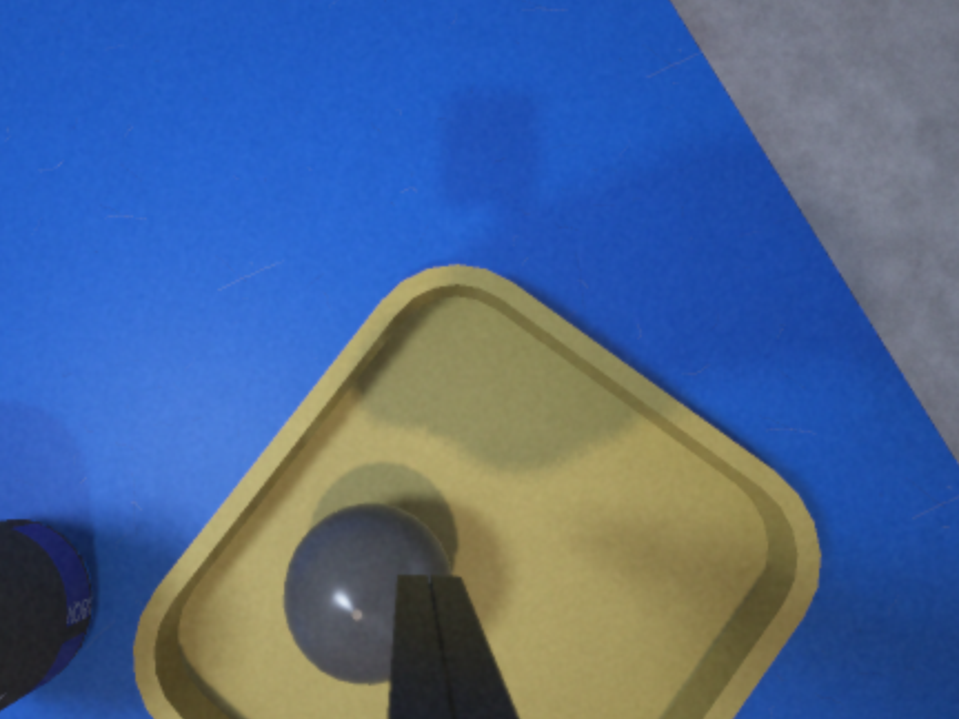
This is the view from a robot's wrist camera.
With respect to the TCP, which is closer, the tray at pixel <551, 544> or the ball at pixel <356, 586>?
ball

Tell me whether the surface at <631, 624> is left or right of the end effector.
right

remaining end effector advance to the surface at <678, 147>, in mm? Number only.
118

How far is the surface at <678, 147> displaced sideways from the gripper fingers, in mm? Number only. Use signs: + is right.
+110

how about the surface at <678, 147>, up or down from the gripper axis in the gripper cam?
up

